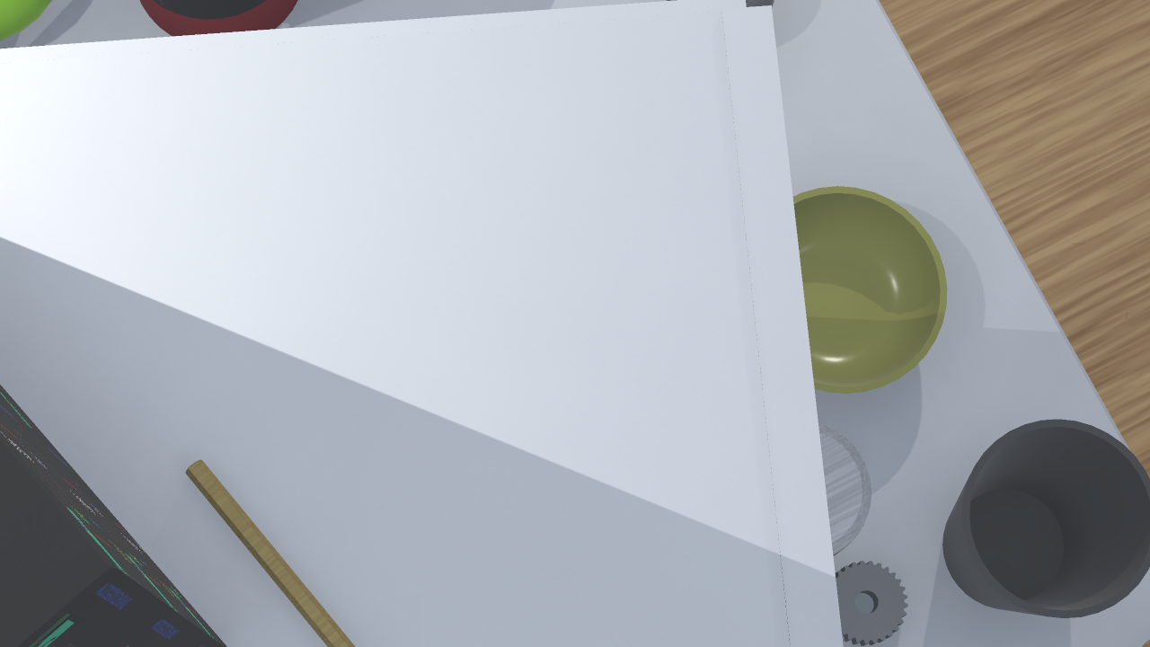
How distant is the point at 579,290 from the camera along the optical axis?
2.055 ft

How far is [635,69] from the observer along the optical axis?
0.639 meters

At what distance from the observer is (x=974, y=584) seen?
0.968 meters

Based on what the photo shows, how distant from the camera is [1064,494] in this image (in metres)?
1.004

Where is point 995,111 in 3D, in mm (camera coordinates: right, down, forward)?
(352, -177, 2020)

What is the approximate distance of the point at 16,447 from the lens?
415mm

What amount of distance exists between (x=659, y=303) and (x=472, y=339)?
49mm

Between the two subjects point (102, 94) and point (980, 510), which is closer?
point (102, 94)

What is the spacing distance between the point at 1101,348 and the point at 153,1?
45.39 inches

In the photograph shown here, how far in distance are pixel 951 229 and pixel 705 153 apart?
43.8cm

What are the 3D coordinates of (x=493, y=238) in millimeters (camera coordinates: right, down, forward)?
(-21, -22, 628)

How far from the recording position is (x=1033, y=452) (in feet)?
3.191

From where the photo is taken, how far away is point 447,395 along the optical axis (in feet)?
2.031

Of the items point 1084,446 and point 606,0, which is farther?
point 606,0

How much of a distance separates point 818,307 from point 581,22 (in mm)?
418

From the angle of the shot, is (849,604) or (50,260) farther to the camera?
(849,604)

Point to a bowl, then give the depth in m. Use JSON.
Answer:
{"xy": [866, 288], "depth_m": 1.042}

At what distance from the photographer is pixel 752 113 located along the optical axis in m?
0.638
